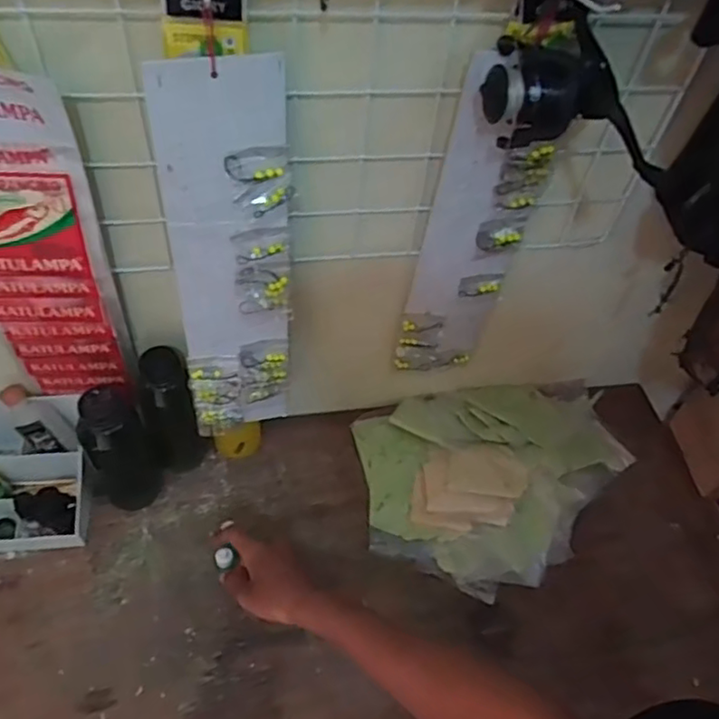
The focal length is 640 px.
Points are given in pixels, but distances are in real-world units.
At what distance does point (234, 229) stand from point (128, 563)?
417 mm

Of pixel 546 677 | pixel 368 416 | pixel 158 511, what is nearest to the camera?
pixel 546 677

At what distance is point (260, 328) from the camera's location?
61.3 cm

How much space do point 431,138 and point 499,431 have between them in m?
0.40

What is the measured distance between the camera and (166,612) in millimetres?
688

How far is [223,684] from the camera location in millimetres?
651

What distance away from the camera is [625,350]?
2.947 feet

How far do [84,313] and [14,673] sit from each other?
14.72 inches

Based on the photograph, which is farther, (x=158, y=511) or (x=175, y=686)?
(x=158, y=511)

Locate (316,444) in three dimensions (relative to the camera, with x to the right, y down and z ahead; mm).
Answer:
(-56, 110, 824)

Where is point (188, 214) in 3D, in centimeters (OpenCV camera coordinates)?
(-13.6, -11.6, 50.6)

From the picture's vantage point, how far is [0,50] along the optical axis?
41.9 centimetres

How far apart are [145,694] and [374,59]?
0.62 metres

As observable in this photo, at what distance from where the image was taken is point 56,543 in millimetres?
711

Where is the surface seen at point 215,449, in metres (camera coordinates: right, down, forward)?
(-0.183, 0.114, 0.806)

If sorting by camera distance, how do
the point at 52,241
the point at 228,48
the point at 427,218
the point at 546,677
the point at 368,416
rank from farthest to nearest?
the point at 368,416 > the point at 546,677 > the point at 427,218 > the point at 52,241 > the point at 228,48

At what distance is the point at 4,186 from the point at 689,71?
0.55 metres

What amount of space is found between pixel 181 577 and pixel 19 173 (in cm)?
45.3

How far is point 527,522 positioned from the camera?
0.75 metres

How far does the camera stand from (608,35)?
493 mm

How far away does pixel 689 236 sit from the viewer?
0.59 metres

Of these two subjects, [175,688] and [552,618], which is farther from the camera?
[552,618]

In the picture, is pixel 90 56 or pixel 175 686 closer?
pixel 90 56
